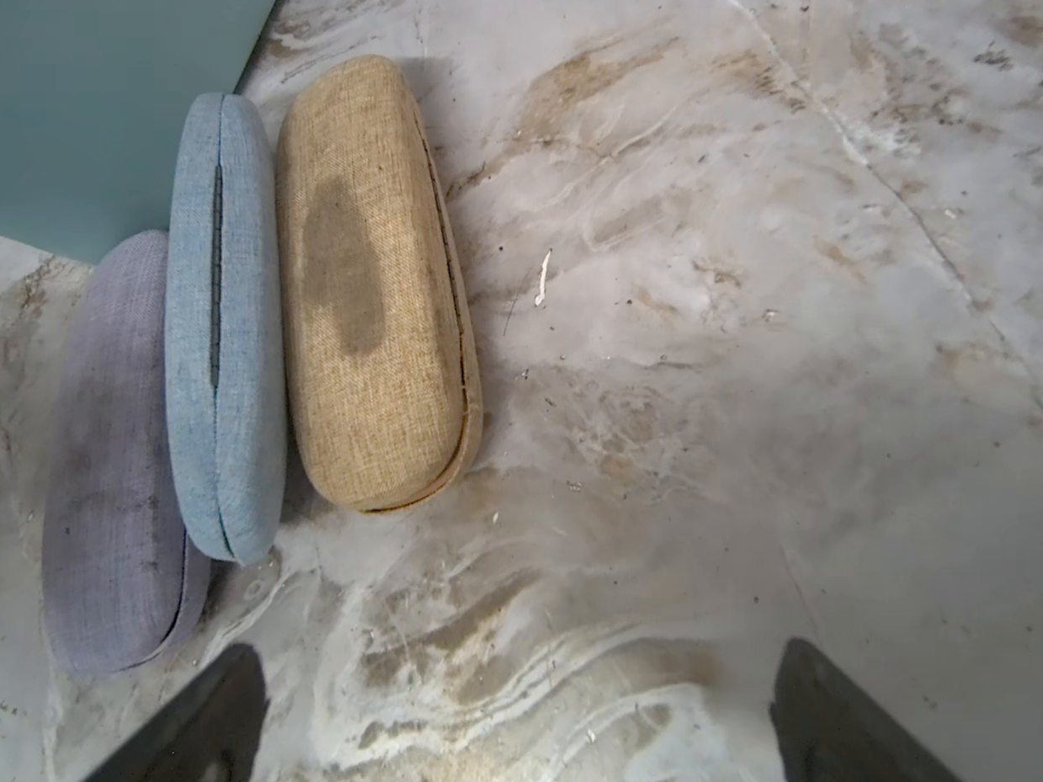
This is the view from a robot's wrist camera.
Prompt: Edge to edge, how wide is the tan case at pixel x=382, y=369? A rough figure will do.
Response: approximately 6 cm

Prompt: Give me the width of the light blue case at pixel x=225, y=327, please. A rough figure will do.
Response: approximately 4 cm

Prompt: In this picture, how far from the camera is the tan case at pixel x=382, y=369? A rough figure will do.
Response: approximately 17 cm

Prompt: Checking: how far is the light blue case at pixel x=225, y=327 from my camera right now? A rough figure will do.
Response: approximately 17 cm

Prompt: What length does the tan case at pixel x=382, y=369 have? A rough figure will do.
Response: approximately 15 cm

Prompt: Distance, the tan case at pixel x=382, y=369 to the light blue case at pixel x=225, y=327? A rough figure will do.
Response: approximately 5 cm

